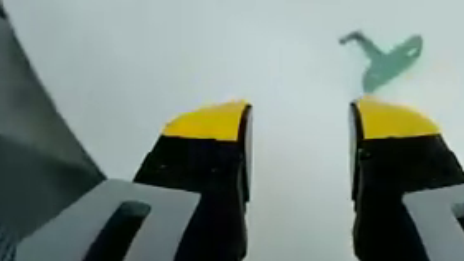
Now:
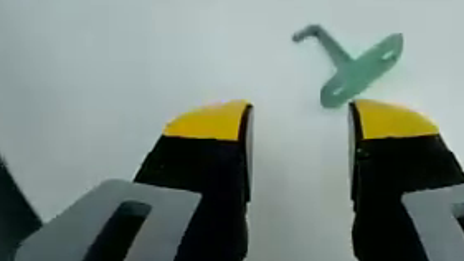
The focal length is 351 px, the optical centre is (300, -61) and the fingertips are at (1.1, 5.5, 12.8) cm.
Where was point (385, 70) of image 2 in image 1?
[408, 62]
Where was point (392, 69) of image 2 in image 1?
[413, 63]
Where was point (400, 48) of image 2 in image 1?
[420, 47]
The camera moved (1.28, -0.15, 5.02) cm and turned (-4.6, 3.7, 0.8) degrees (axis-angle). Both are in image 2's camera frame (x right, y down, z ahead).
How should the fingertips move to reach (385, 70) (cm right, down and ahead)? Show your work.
Match in image 1: (408, 62)
Lens distortion: too large to triangulate
Estimated depth ≈ 14.1 cm
Right of the camera ≈ 3.7 cm
Down from the camera ≈ 5.7 cm
From the fingertips = (right, down, depth) − fingertips = (3.7, 5.7, 14.1) − (1.1, 5.5, 12.8) = (2.6, 0.2, 1.3) cm
Between the fingers? maybe
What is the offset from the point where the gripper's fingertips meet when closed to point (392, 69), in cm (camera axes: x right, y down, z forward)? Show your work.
Match in image 1: (413, 63)
Lens distortion: too large to triangulate
Estimated depth ≈ 15.0 cm
Right of the camera ≈ 4.3 cm
Down from the camera ≈ 6.0 cm
From the fingertips = (right, down, depth) − fingertips = (4.3, 6.0, 15.0) − (1.1, 5.5, 12.8) = (3.2, 0.5, 2.2) cm
Between the fingers? no
